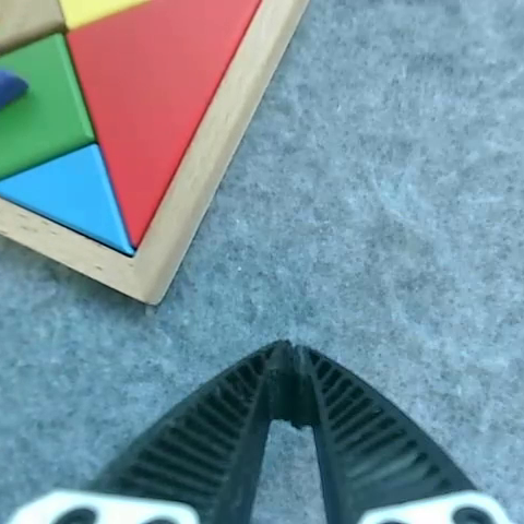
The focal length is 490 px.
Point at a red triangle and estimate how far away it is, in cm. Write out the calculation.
Position in the image: (152, 62)
Endpoints: (74, 62), (198, 124)
Size in the image = √((198 - 74)² + (124 - 62)²) = 139 px
Real size ≈ 4.1 cm
Depth = focal length · real size / size in the image = 490 · 4.1 / 139 = 14.5 cm
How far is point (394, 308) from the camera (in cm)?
13.6
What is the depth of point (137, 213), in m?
0.135
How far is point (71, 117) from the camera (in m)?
0.139
